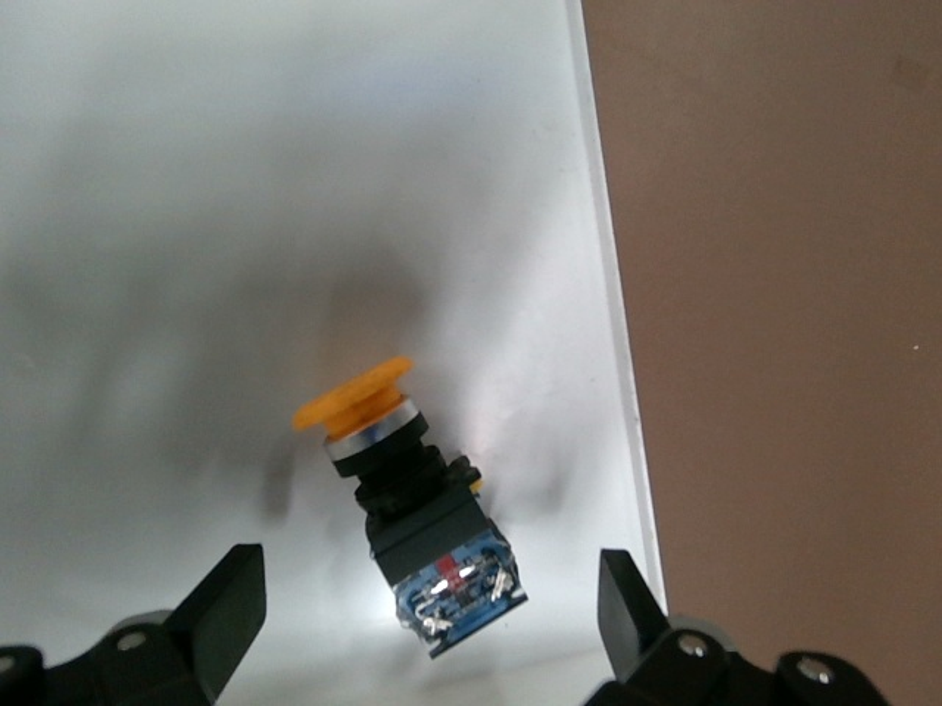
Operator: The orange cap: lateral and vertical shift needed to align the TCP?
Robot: Left by 0.02m; up by 0.05m
